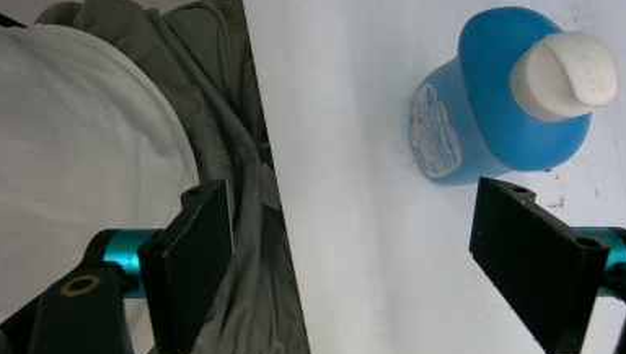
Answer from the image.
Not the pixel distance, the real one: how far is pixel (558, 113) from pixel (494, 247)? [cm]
About 7.7cm.
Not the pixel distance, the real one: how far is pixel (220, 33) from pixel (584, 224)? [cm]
About 39.5cm.
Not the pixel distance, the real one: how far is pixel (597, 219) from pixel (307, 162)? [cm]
About 25.8cm.
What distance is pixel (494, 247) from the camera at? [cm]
About 9.4cm.
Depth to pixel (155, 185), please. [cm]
About 28.4cm.
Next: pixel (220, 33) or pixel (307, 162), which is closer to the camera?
Pixel (307, 162).
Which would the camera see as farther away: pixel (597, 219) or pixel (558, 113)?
Pixel (597, 219).
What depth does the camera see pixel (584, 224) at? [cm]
About 30.5cm.
